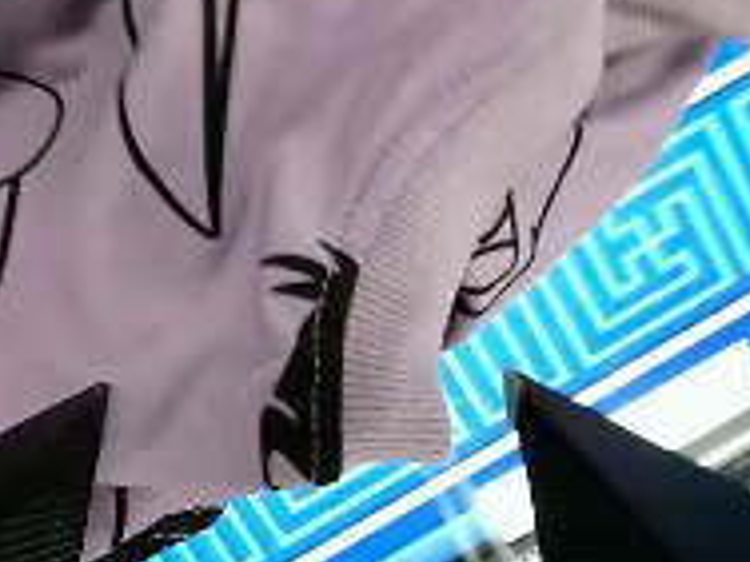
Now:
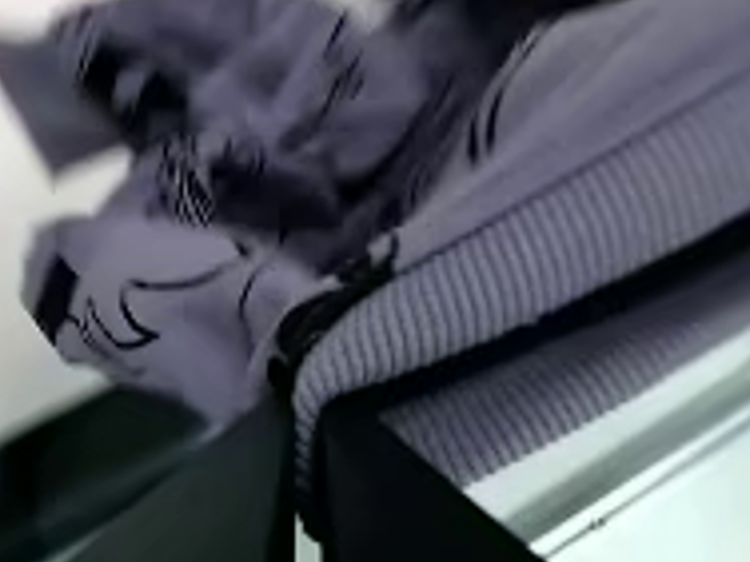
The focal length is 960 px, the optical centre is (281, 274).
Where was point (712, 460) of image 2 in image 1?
out of view
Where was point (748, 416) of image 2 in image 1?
out of view
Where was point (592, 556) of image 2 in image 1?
out of view
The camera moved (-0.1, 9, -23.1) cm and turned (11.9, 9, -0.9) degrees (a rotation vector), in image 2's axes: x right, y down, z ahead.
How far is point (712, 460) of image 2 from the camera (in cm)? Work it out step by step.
Match in image 1: out of view, so can't triangulate
Estimated depth ≈ 54.2 cm
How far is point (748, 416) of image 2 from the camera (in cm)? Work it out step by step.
Match in image 1: out of view, so can't triangulate
Estimated depth ≈ 55.0 cm
